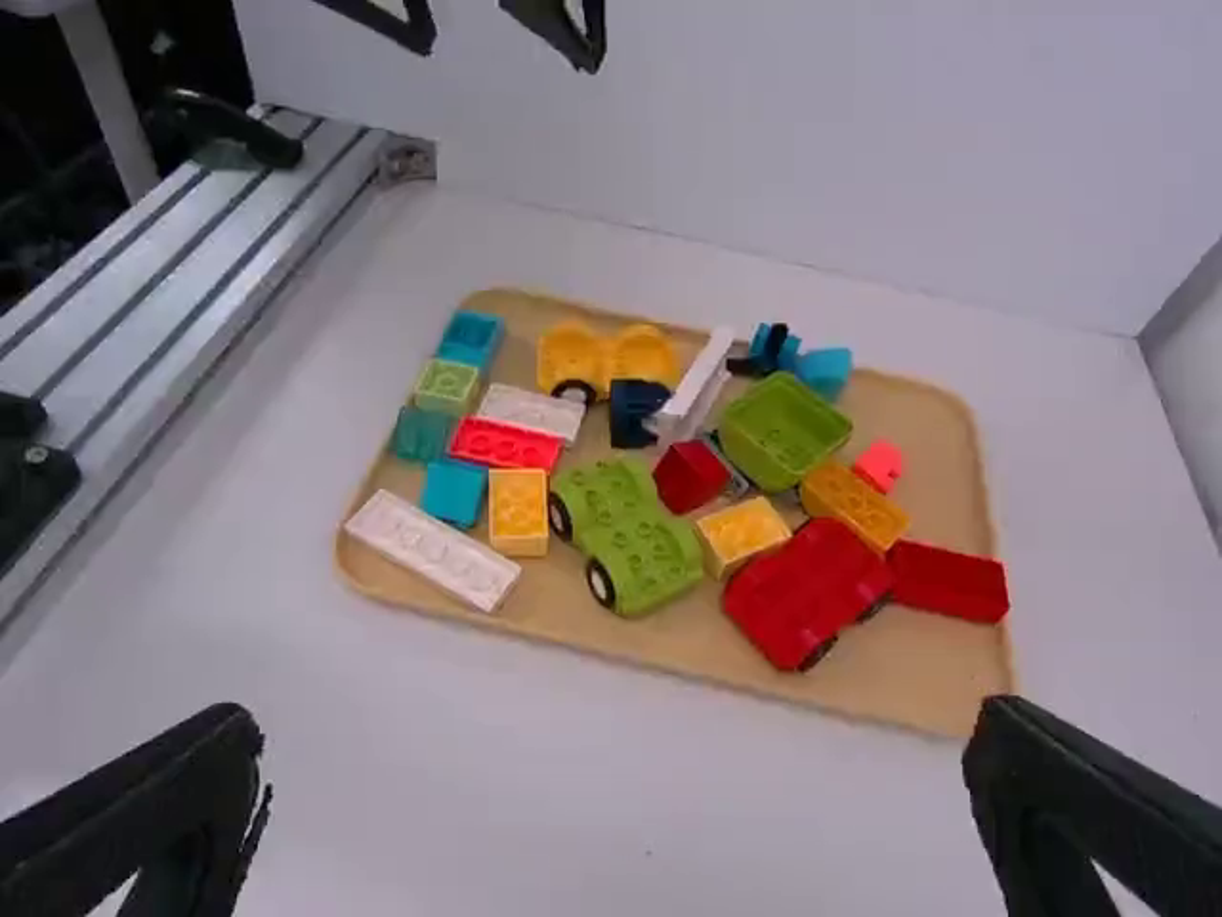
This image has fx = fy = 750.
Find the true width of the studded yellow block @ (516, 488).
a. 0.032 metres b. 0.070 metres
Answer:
a
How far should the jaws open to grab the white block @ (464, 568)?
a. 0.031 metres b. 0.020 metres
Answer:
a
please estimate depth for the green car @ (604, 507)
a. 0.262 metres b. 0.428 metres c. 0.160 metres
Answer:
b
